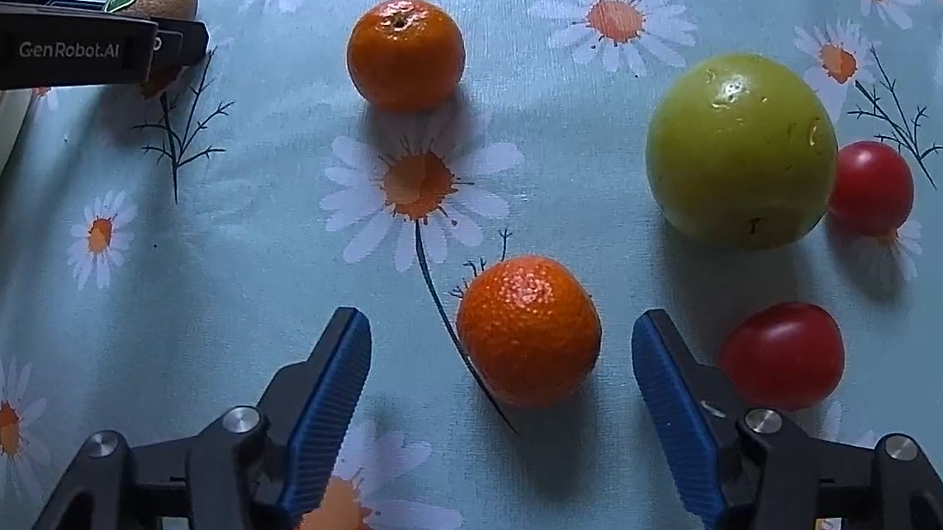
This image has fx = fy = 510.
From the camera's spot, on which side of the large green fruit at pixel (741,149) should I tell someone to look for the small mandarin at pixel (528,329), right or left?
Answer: left
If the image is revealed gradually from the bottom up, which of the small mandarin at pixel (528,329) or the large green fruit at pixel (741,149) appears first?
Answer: the small mandarin
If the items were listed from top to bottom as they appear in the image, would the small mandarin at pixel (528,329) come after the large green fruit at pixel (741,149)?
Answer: yes
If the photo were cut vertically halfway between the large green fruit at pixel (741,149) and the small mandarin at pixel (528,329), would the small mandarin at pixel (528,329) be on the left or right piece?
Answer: left
